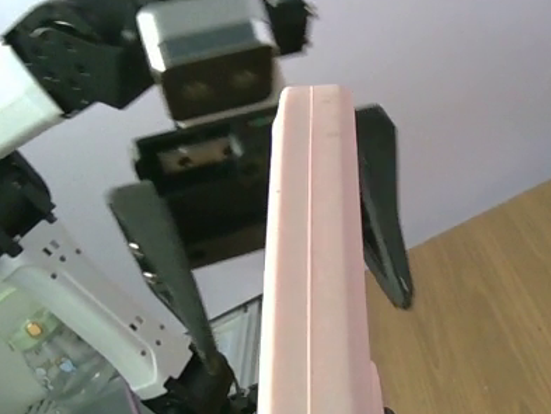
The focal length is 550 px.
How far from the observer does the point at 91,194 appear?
2.723ft

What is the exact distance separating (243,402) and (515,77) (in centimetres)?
54.6

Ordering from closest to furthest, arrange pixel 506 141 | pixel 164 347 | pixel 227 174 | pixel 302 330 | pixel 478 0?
pixel 302 330, pixel 227 174, pixel 164 347, pixel 478 0, pixel 506 141

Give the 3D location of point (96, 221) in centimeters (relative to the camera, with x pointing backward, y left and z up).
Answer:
(-84.7, 26.7, -2.3)

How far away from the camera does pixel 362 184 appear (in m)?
0.23

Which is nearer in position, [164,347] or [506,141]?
[164,347]

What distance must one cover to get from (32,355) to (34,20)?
29.38 inches

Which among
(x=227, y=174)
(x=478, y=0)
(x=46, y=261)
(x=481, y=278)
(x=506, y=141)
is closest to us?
(x=227, y=174)

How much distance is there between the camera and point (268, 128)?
24.5 centimetres

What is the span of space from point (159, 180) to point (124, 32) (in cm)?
10.9

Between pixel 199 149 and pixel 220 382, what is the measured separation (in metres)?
0.39

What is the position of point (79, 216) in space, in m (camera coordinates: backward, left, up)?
(-0.847, 0.292, -0.016)

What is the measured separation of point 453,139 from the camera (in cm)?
76.4

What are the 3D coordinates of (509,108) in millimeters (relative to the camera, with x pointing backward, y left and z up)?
(-741, -322, 135)

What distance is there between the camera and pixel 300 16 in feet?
0.65

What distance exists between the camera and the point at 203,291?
0.91m

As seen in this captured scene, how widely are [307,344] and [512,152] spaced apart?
78.7 centimetres

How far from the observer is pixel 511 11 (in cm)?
69.0

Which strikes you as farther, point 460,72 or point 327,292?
point 460,72

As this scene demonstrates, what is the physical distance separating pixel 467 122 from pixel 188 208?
0.60m

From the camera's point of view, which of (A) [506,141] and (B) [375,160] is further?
(A) [506,141]

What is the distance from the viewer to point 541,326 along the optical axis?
523 mm

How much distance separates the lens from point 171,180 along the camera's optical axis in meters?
0.25
